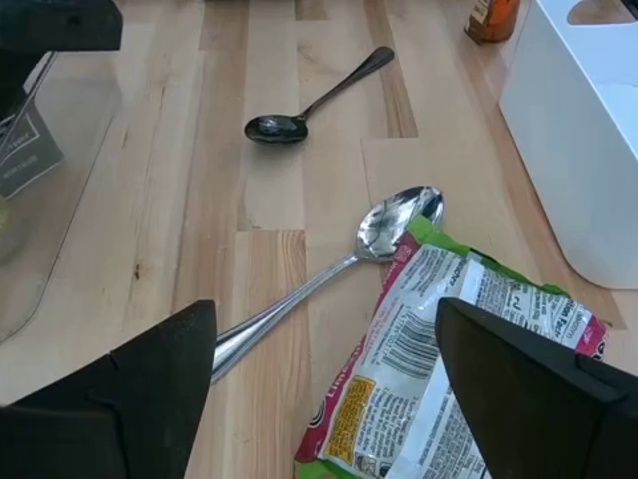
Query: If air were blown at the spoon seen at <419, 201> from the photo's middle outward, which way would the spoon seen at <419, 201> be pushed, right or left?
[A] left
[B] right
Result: [B]
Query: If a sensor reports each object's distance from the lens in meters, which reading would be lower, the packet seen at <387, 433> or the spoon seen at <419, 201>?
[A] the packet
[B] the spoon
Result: [A]
